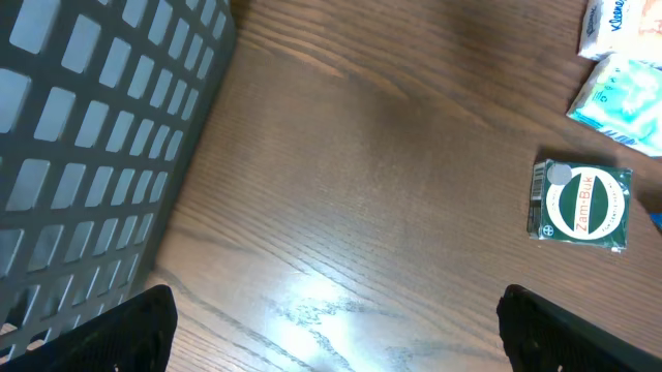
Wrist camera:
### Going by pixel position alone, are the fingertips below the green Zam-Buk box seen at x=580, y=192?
Yes.

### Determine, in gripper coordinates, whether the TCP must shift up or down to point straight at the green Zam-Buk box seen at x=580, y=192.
Down.

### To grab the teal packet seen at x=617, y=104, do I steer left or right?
Right.

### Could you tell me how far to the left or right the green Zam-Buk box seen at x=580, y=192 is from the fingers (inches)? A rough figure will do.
8 inches to the right.

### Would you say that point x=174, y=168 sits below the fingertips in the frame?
No.

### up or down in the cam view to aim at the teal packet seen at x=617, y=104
Up.

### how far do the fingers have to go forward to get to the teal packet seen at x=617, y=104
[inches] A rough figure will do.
7 inches.

